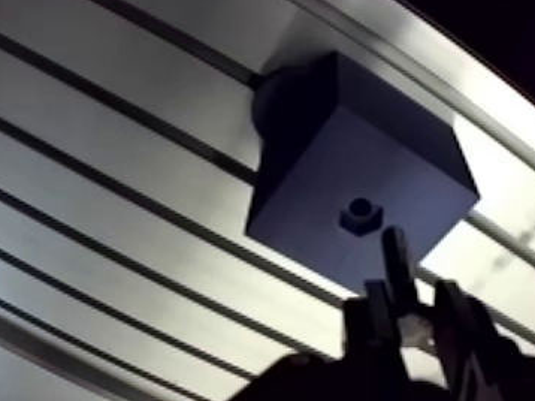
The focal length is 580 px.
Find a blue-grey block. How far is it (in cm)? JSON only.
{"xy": [359, 147], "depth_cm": 22.5}
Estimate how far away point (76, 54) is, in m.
0.273
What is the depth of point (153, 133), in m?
0.302
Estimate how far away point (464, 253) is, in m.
0.341
